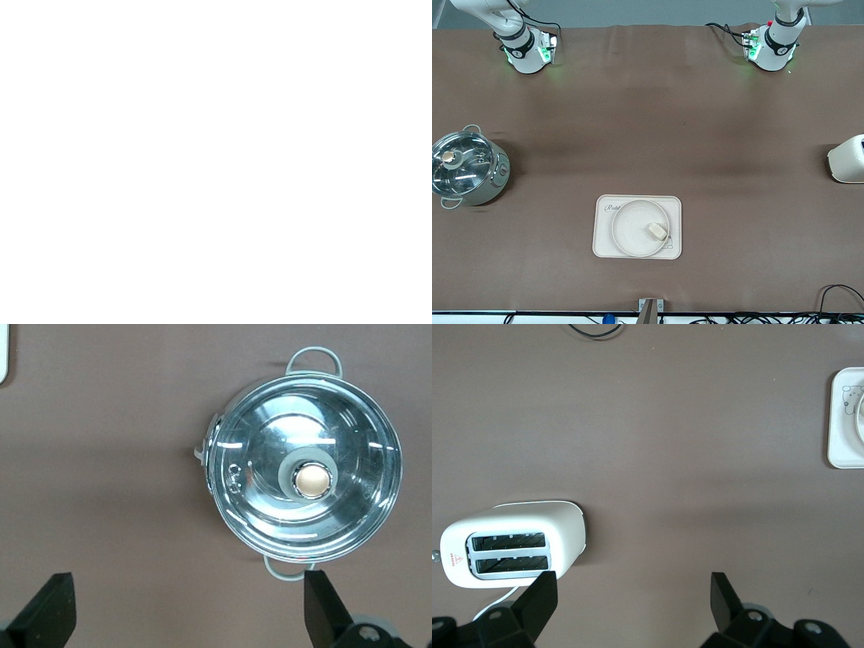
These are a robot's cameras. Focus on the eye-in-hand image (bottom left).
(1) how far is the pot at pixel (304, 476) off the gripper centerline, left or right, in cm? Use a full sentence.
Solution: The arm's lateral step to align the jaws with the pot at pixel (304, 476) is 11 cm to the right.
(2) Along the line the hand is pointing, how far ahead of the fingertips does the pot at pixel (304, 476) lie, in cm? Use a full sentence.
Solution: For the fingertips to be even with the pot at pixel (304, 476), the arm must advance 27 cm.
